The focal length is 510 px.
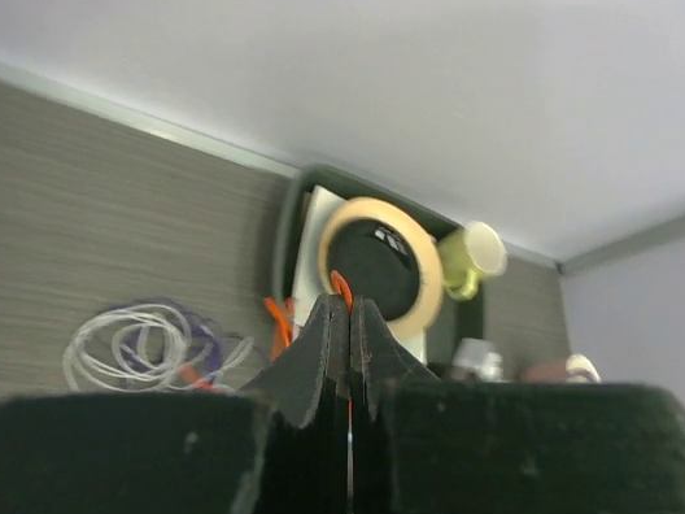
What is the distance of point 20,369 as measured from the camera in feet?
1.645

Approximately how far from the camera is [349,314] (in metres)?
0.125

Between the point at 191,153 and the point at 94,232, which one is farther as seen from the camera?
the point at 191,153

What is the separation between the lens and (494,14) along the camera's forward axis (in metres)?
0.519

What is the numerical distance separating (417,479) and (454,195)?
0.833 metres

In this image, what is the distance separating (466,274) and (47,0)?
60.5cm

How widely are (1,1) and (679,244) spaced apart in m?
1.045

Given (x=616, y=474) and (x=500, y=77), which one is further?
(x=500, y=77)

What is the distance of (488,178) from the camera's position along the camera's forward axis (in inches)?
31.12

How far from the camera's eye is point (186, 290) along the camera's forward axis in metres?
0.615

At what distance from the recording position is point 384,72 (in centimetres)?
59.6

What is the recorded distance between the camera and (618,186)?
2.628 feet

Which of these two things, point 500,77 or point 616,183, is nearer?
point 500,77

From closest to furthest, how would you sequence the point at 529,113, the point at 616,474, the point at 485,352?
1. the point at 616,474
2. the point at 485,352
3. the point at 529,113

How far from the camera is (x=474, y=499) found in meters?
0.030

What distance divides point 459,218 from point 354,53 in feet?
1.381

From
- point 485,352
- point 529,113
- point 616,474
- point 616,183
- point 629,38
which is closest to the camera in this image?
point 616,474

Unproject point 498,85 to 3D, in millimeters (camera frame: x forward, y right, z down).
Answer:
(608, 190, -209)

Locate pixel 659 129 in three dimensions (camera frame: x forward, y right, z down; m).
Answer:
(0.671, 0.433, -0.174)

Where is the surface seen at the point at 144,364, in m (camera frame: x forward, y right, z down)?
(0.562, -0.215, 0.116)

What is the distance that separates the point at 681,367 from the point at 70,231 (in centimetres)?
93.0

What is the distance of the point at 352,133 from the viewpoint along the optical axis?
2.294 ft

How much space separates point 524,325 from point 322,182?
47.3cm
